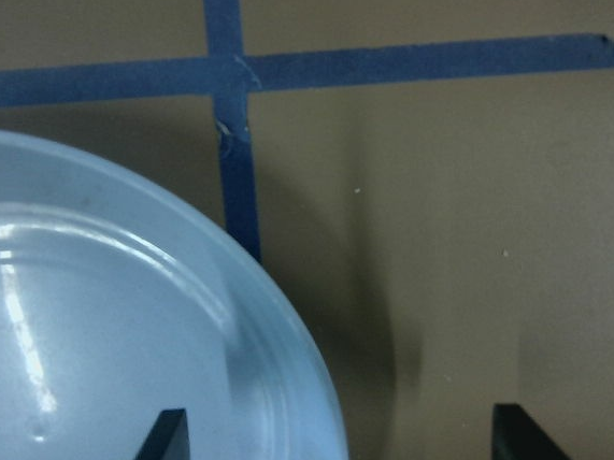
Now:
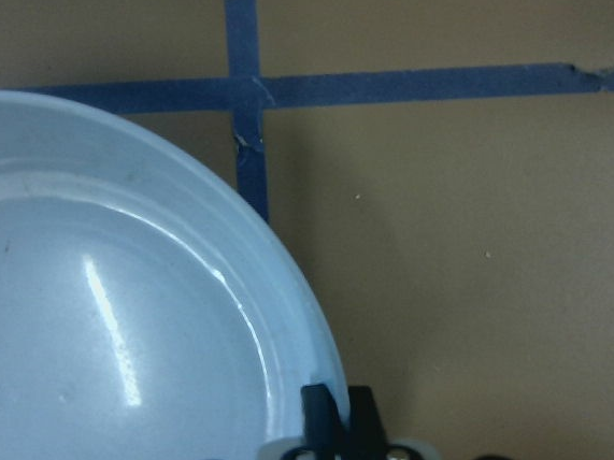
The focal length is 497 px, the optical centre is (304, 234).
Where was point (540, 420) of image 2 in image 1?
[561, 433]
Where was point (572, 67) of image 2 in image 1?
[604, 38]
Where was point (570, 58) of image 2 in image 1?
[601, 28]
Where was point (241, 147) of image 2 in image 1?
[224, 137]
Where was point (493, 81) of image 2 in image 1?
[512, 55]
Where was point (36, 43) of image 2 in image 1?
out of view
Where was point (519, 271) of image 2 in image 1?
[541, 271]
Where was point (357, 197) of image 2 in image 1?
[357, 191]
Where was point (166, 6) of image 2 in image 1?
out of view
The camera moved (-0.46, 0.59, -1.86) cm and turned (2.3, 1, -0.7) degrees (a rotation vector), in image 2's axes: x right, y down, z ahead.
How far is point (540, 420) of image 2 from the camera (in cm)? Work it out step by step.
Match in image 1: (561, 433)
Lens distortion: small
Corrected for the turn = (561, 433) rotated by (-2.3, -1, 0.7) degrees = (552, 458)
Disparity in y = 458 - 420 = 38 px
Pixels from centre = 458 - 234 = 224 px
Depth = (focal length × move down - pixels from centre × move ahead) / disparity = (497 × 0.59 - 224 × (-1.86)) / 38 = (293.23 - (-416.64)) / 38 = 709.87 / 38 = 18.7 cm
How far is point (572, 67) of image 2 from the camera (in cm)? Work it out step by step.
Match in image 1: (604, 38)
Lens distortion: small
Corrected for the turn = (604, 38) rotated by (-2.3, -1, 0.7) degrees = (590, 66)
Disparity in x = 590 - 572 = 18 px
Pixels from centre = 590 - 304 = 286 px
Depth = (focal length × move right - pixels from centre × move ahead) / disparity = (497 × (-0.46) - 286 × (-1.86)) / 18 = (-228.62 - (-531.96)) / 18 = 303.34 / 18 = 16.9 cm
